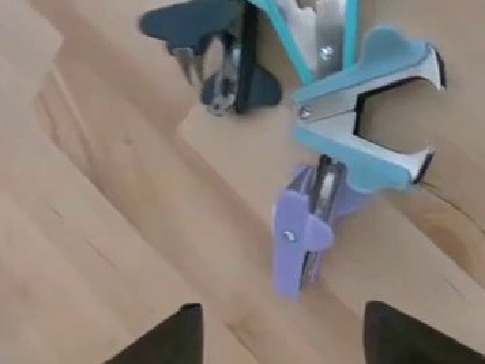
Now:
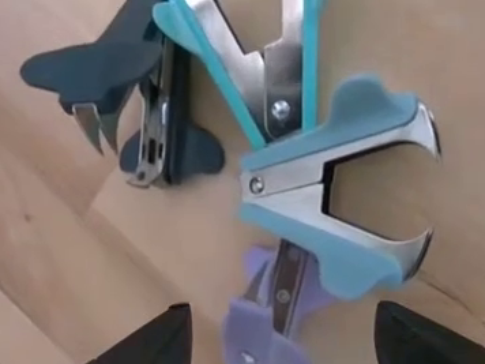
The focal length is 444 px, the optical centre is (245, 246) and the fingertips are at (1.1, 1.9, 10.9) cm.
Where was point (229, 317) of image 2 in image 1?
[278, 207]
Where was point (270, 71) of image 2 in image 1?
[320, 22]
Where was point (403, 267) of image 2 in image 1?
[411, 174]
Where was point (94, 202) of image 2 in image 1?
[178, 130]
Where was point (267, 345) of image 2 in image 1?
[304, 224]
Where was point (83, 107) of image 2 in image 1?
[181, 50]
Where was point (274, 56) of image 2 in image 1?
[323, 10]
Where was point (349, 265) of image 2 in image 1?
[370, 172]
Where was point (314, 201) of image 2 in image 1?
[347, 125]
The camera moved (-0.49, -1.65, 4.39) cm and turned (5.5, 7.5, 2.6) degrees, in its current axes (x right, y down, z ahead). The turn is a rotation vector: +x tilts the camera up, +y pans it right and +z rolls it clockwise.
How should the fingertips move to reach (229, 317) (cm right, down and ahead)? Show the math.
Same point in image 1: (278, 207)
Lens distortion: small
Without the rotation = (278, 207) rotated by (-5.5, -7.5, -2.6) degrees = (219, 250)
Parallax in y = 250 - 317 = -67 px
Pixels from centre = 250 - 246 = 4 px
Depth = (focal length * move down - pixels from centre * move ahead) / parallax = (444 * (-1.65) - 4 * 4.39) / (-67) = (-732.6 - 17.56) / (-67) = -750.16 / (-67) = 11.2 cm
Right of the camera = (x - centre x) * depth / focal length = (229 - 245) * 11.2 / 444 = -0.4 cm
Down from the camera = (y - centre y) * depth / focal length = (317 - 246) * 11.2 / 444 = 1.8 cm
From the fingertips = (right, down, depth) - fingertips = (-0.4, 1.8, 11.2) - (1.1, 1.9, 10.9) = (-1.5, -0.1, 0.3) cm
Is that point where the fingertips would close? yes
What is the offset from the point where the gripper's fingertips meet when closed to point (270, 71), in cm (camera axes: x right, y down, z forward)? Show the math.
Same point in image 1: (320, 22)
Lens distortion: small
Without the rotation = (320, 22) rotated by (-5.5, -7.5, -2.6) degrees = (251, 74)
Parallax in x = 251 - 270 = -19 px
Pixels from centre = 251 - 245 = 6 px
Depth = (focal length * move right - pixels from centre * move ahead) / parallax = (444 * (-0.49) - 6 * 4.39) / (-19) = (-217.56 - 26.34) / (-19) = -243.9 / (-19) = 12.8 cm
Right of the camera = (x - centre x) * depth / focal length = (270 - 245) * 12.8 / 444 = 0.7 cm
Down from the camera = (y - centre y) * depth / focal length = (71 - 246) * 12.8 / 444 = -5.0 cm
From the fingertips = (right, down, depth) - fingertips = (0.7, -5.0, 12.8) - (1.1, 1.9, 10.9) = (-0.4, -6.9, 1.9) cm
Is that point where the fingertips would close? no
